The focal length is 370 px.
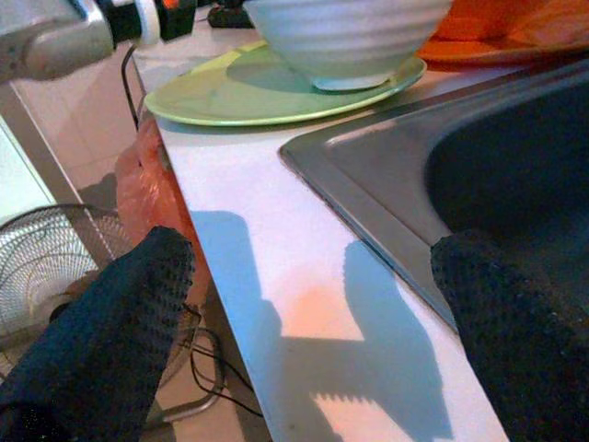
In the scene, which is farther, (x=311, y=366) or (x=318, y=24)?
(x=318, y=24)

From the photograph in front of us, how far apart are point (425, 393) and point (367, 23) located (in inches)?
8.04

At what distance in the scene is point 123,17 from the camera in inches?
10.47

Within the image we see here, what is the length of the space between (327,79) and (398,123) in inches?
2.52

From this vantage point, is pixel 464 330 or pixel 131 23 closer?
pixel 464 330

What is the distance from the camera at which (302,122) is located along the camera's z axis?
0.268m

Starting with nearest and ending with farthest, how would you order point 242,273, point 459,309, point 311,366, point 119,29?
point 459,309 < point 311,366 < point 242,273 < point 119,29

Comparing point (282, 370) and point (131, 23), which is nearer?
point (282, 370)

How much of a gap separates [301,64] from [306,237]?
0.151 metres

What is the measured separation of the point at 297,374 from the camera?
12.3 centimetres

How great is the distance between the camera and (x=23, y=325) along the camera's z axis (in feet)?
2.359

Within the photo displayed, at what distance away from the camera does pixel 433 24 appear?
0.794 ft

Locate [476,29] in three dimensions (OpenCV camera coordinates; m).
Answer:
(0.180, -0.187, 0.362)

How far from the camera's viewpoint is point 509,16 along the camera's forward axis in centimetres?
34.8

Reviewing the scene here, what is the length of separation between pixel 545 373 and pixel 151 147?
50.8 cm

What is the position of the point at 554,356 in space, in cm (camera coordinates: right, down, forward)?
(4.3, 2.3, 6.0)

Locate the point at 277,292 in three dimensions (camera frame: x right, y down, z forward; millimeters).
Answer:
(-7, 31, 152)

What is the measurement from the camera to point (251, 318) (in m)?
0.145

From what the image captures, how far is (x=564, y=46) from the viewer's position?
283 mm

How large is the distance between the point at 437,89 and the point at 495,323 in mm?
258

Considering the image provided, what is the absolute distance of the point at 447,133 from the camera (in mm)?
243

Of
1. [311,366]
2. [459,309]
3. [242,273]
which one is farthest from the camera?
[242,273]

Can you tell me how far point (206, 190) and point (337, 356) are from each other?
135 mm
